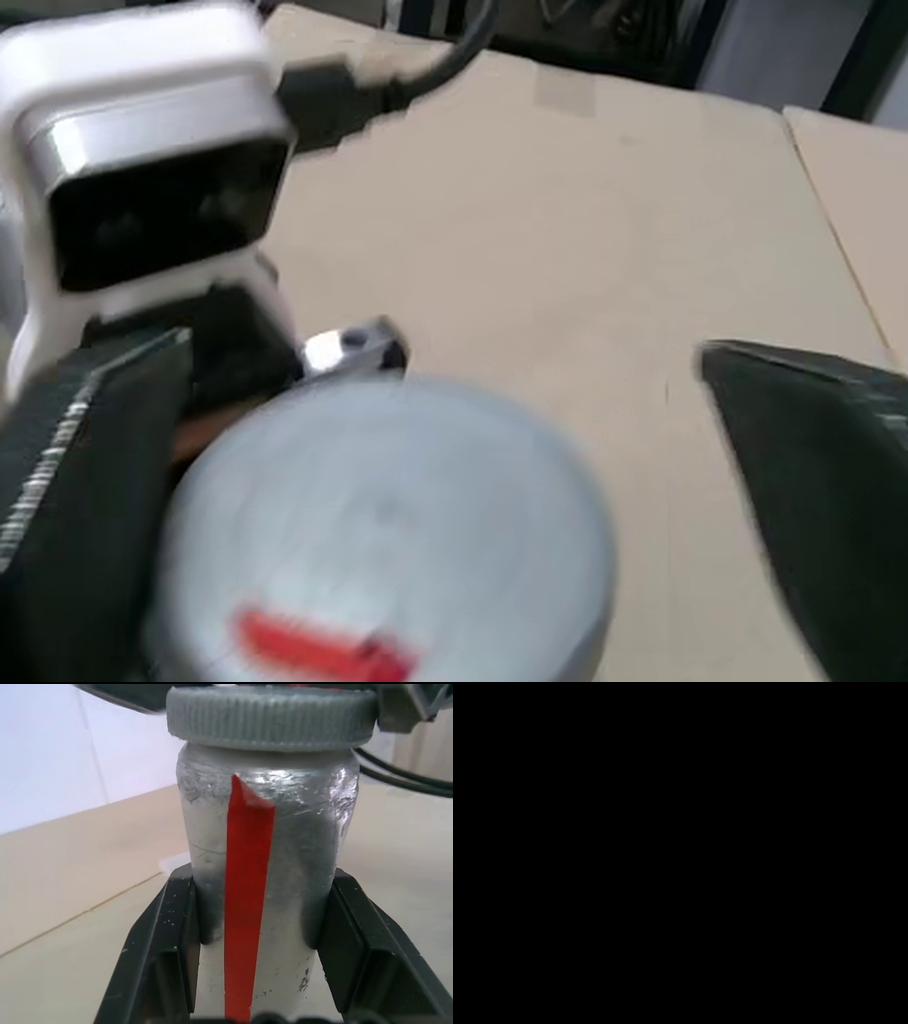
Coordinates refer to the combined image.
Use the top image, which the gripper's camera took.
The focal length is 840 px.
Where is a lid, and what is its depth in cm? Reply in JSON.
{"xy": [387, 538], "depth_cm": 8.0}
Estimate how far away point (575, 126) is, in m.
0.564
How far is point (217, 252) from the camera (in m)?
0.156
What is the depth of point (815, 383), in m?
0.080
